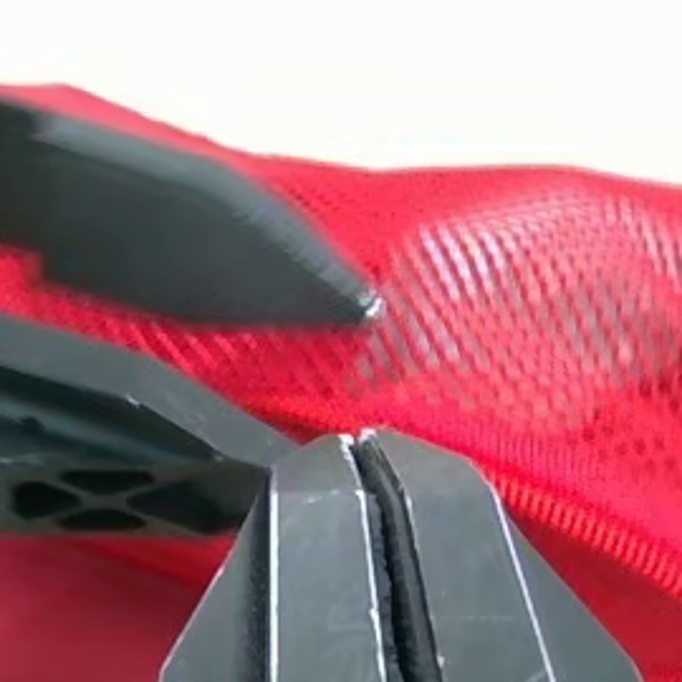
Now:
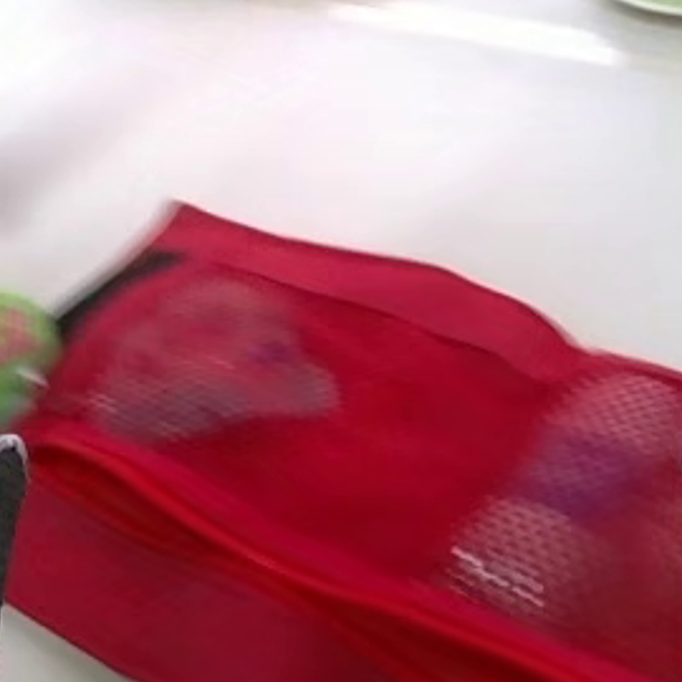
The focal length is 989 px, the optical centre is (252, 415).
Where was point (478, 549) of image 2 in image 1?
hidden
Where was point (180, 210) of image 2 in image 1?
out of view
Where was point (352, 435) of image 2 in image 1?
hidden
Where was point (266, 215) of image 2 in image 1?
out of view
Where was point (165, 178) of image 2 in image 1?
out of view
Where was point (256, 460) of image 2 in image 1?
out of view
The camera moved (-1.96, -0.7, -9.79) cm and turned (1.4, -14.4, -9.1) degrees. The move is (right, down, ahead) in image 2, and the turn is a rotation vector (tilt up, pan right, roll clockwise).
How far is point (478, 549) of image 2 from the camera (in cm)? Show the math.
Same point in image 1: hidden, so can't triangulate
Depth ≈ 25.7 cm
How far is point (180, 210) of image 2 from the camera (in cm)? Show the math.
Same point in image 1: out of view, so can't triangulate
Depth ≈ 40.1 cm
